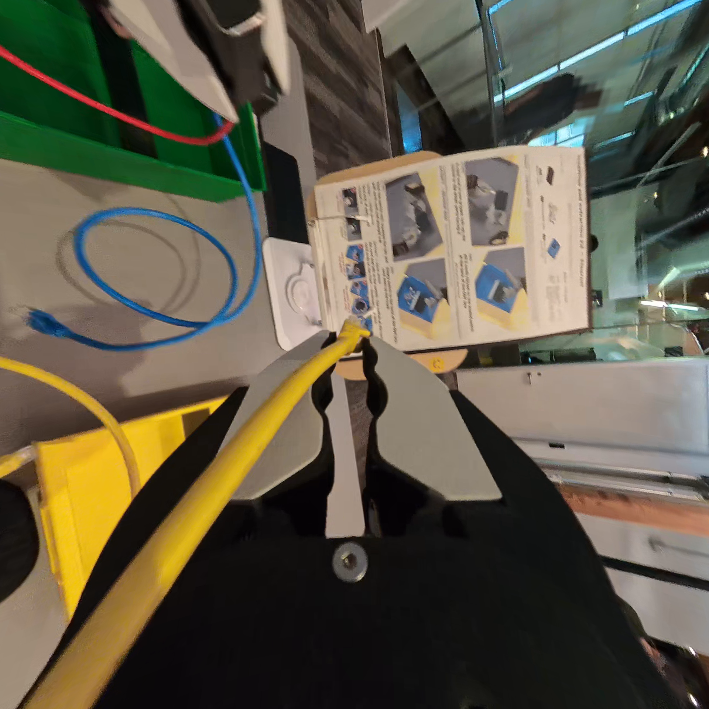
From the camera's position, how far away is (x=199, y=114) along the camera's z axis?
0.48 meters

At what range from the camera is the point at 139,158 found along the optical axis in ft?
1.04

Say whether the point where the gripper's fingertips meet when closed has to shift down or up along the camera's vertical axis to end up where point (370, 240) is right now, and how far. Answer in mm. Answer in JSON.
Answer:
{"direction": "up", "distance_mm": 176}

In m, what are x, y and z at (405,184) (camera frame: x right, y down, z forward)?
(0.078, -0.260, 0.456)

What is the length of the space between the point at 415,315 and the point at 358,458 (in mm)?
1751

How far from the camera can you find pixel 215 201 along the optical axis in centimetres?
48.3

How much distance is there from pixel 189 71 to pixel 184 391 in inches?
15.38

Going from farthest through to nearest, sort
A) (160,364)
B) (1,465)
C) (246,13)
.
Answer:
(160,364), (1,465), (246,13)

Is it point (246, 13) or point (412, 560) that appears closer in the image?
point (412, 560)

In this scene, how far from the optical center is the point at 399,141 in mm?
3028

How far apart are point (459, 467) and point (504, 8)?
4853 mm

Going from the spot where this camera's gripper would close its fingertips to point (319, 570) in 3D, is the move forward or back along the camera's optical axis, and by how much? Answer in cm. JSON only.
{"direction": "back", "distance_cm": 9.6}

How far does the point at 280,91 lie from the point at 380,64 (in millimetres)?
3661

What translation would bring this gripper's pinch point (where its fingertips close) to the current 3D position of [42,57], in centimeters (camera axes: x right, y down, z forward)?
(-34.3, -32.0, 18.3)

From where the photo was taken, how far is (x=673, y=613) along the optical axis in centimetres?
377.5

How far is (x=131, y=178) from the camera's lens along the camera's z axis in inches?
14.73

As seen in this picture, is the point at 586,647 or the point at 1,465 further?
the point at 1,465

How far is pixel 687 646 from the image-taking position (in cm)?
376.2

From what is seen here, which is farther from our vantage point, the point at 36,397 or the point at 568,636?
the point at 36,397

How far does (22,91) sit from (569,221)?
0.71 metres

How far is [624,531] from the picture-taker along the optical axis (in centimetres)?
385.6

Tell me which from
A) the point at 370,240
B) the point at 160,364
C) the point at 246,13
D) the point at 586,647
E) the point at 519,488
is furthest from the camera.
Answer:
the point at 370,240

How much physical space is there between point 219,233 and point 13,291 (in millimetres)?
268

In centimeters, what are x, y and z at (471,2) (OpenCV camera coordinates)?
(106.8, -322.5, 272.8)

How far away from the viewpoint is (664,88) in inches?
179.76

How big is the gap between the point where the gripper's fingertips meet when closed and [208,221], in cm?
46.0

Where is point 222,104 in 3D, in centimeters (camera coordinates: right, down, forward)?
(-6.7, -12.8, 15.2)
